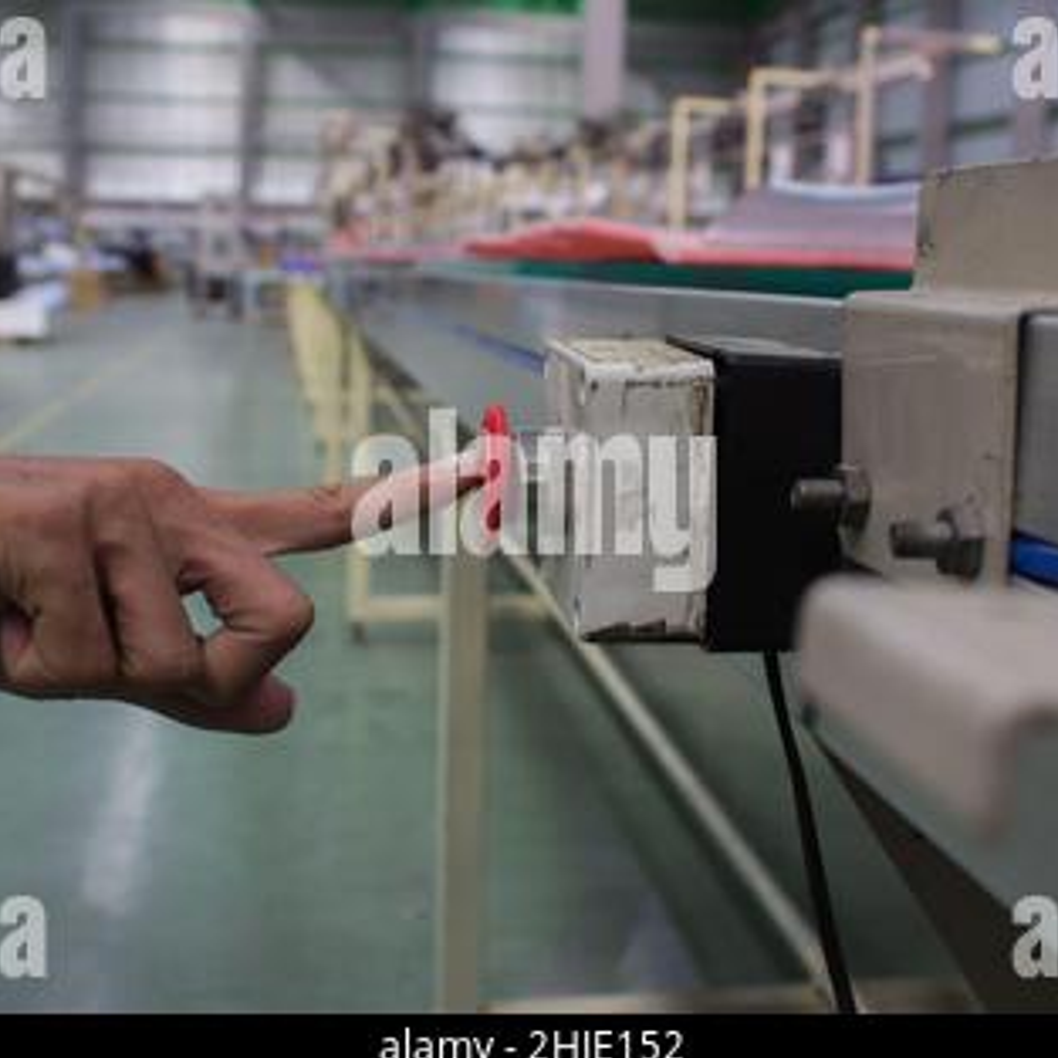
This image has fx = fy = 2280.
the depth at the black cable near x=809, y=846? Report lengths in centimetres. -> 70.5 cm.
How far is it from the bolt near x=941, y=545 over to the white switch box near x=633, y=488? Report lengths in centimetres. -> 9.9 cm.
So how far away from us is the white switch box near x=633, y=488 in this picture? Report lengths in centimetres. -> 62.6 cm.
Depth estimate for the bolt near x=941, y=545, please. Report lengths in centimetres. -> 56.0 cm.
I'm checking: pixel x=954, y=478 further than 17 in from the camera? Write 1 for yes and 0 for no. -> 1
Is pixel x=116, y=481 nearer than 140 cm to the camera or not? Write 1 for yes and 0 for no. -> 1
